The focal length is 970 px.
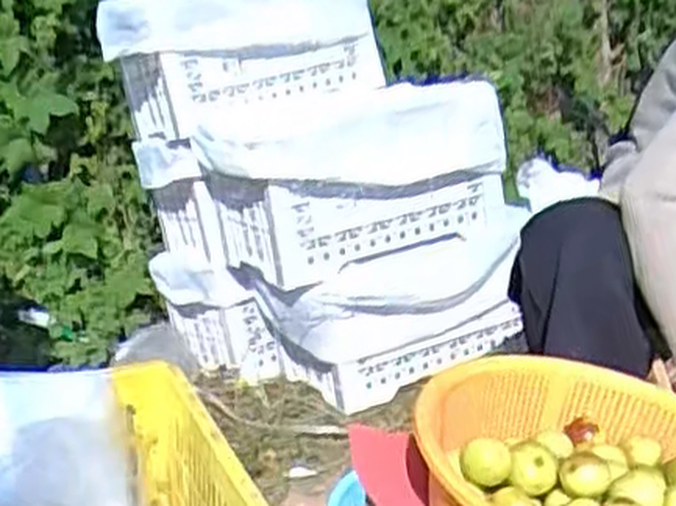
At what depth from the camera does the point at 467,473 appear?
65.5 cm

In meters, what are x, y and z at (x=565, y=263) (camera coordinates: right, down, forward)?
(0.261, 0.012, 1.124)

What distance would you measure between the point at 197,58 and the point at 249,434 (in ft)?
2.060

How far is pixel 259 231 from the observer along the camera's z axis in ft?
5.112

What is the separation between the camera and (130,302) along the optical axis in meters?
1.998

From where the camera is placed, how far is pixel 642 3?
2666 mm

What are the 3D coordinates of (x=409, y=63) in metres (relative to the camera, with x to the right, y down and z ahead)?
(0.161, -0.425, 2.235)

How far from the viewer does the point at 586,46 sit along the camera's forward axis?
8.589 feet

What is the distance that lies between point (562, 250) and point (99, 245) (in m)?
1.143

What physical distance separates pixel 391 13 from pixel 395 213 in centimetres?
78.8

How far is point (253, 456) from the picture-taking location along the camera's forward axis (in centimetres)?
146.6

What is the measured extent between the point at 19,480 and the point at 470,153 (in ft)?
2.939

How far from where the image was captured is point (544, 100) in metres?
2.563

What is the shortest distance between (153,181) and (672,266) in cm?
110.3

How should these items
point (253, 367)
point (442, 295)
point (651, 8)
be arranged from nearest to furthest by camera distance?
point (442, 295) < point (253, 367) < point (651, 8)

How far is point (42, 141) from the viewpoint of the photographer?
1.945 m

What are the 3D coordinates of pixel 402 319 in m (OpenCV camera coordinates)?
(0.104, 0.109, 1.587)

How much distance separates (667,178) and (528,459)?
0.545m

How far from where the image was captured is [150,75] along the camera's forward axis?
172.6cm

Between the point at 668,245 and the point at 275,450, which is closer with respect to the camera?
the point at 668,245

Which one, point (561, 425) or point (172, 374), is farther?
point (172, 374)

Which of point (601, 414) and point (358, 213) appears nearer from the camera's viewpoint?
point (601, 414)

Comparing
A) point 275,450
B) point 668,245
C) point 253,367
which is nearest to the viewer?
point 668,245
